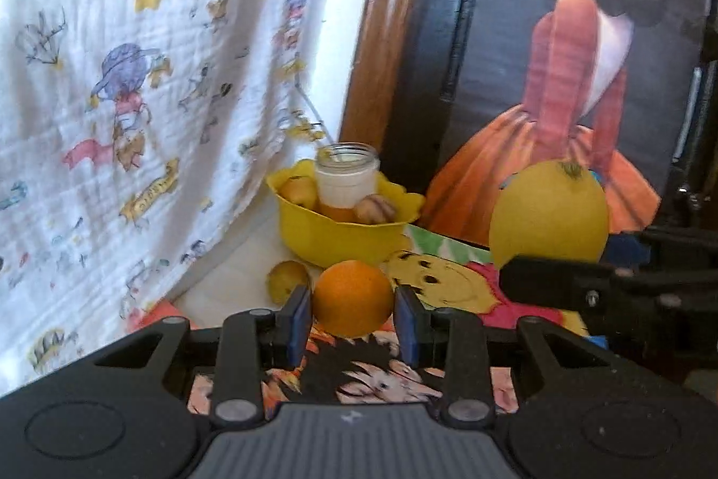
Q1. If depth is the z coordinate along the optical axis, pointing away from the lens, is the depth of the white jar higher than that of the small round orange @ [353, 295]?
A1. yes

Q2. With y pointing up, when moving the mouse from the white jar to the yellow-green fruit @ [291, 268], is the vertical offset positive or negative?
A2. negative

